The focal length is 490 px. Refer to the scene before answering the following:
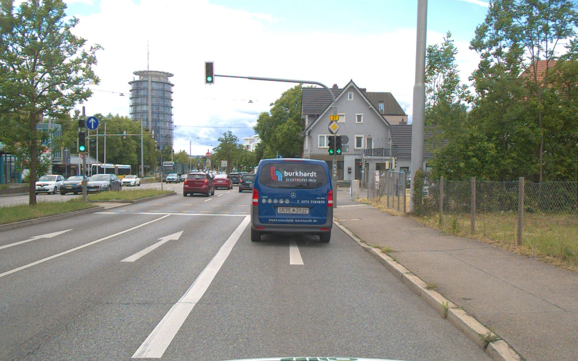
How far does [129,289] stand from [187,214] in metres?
12.2

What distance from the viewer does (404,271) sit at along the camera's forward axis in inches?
297

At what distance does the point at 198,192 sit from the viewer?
31136 millimetres

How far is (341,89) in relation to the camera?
63244mm

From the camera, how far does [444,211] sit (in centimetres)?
1583

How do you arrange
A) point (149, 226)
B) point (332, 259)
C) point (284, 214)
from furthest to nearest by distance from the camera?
point (149, 226)
point (284, 214)
point (332, 259)

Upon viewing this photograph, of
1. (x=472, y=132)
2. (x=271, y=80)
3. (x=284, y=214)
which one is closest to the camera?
(x=284, y=214)

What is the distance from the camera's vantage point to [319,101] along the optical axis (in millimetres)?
61929

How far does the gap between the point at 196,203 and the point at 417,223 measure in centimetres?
1375

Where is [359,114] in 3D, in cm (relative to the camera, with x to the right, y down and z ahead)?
(789, -723, 5820)

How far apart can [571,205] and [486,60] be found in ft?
16.8

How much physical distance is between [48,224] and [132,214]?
3.68 meters

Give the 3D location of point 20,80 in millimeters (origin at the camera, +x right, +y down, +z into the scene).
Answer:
(-8646, -2924, 15372)

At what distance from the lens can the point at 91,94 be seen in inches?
743

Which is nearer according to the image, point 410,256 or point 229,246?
point 410,256

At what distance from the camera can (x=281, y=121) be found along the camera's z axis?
74864 millimetres

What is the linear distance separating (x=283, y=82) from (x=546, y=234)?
14521mm

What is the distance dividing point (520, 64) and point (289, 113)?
59.8 metres

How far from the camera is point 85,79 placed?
16.9m

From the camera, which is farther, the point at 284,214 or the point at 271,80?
the point at 271,80

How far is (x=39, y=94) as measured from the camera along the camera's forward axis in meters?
16.3

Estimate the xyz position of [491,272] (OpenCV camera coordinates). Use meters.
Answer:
(2.94, 1.35, 7.23)
